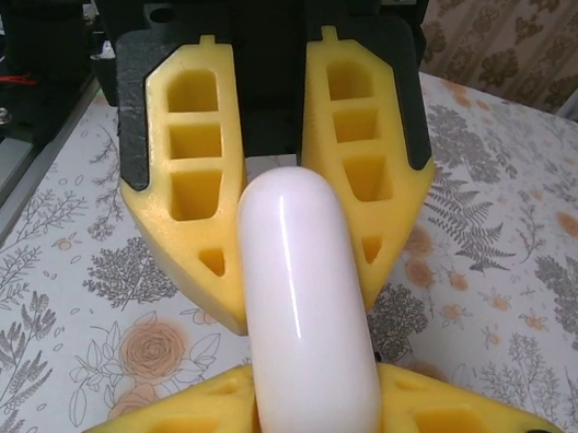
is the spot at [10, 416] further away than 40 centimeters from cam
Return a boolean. false
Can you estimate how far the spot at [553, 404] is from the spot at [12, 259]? 41.4 centimeters
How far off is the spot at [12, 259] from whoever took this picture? 28.9 centimeters
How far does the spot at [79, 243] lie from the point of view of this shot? 31.0 centimeters
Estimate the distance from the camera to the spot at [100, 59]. 12.7 centimeters
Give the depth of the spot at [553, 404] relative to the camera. 32.5 centimeters
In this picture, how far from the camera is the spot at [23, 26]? 36.2 centimeters
